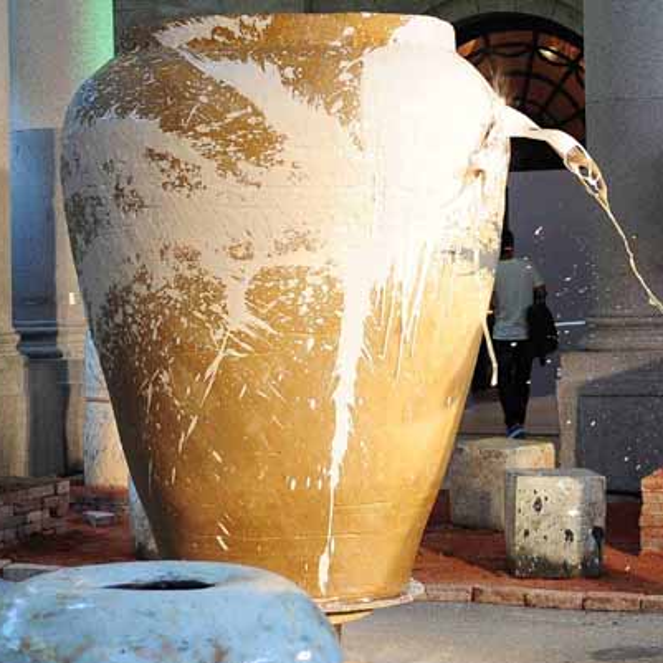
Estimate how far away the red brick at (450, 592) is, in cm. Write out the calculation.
Endpoints: (423, 593), (472, 593)
True span ≈ 20.7 cm
Apparent span = 472 - 423 = 49 px
Focal length ≈ 1770 px
Distance = focal length * true span / apparent span = 1770 * 20.7 / 49 = 747.7 cm
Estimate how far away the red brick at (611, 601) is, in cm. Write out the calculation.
Endpoints: (583, 602), (639, 602)
True span ≈ 22.6 cm
Apparent span = 639 - 583 = 56 px
Distance = focal length * true span / apparent span = 1770 * 22.6 / 56 = 714.3 cm
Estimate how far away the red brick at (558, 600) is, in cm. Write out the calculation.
Endpoints: (526, 598), (583, 600)
True span ≈ 23.1 cm
Apparent span = sqrt((583 - 526)^2 + (600 - 598)^2) = 57 px
Distance = focal length * true span / apparent span = 1770 * 23.1 / 57 = 717.3 cm
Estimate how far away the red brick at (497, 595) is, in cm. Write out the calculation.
Endpoints: (473, 595), (525, 598)
True span ≈ 21.7 cm
Apparent span = sqrt((525 - 473)^2 + (598 - 595)^2) = 52 px
Distance = focal length * true span / apparent span = 1770 * 21.7 / 52 = 738.6 cm
